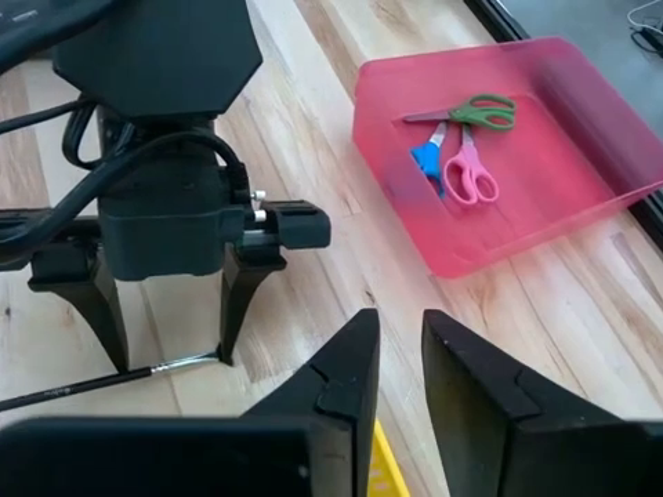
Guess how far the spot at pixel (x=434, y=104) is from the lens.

44.5 centimetres

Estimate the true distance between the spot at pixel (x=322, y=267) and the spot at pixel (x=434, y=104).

21.7 centimetres

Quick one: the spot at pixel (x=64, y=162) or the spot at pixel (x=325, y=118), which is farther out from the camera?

the spot at pixel (x=325, y=118)

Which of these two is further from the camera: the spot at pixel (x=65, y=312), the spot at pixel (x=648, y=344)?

the spot at pixel (x=648, y=344)

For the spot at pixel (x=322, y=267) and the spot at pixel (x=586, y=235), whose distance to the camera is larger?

the spot at pixel (x=586, y=235)

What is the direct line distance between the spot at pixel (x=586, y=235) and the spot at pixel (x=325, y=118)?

27.3 centimetres

